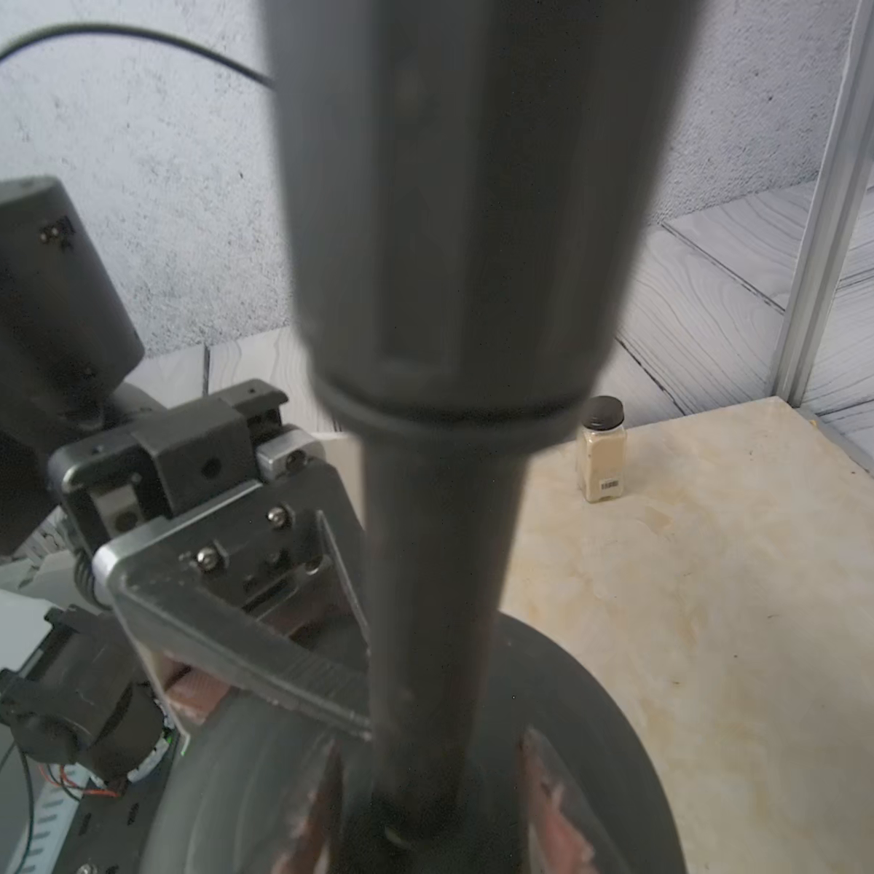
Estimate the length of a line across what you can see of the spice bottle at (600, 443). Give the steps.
True size ≈ 11.0 cm
Endpoints: (598, 500), (603, 395)
Size in pixels = √((603 - 598)² + (500 - 395)²) = 105 px
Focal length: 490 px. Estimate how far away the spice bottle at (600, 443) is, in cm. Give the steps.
Distance = focal length · true size / size in pixels = 490 · 11.0 / 105 = 51.3 cm
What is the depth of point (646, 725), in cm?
38.0
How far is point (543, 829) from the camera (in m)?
0.073
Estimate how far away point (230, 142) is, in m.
0.436
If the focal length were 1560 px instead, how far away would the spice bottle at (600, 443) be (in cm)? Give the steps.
Distance = focal length · true size / size in pixels = 1560 · 11.0 / 105 = 163.4 cm
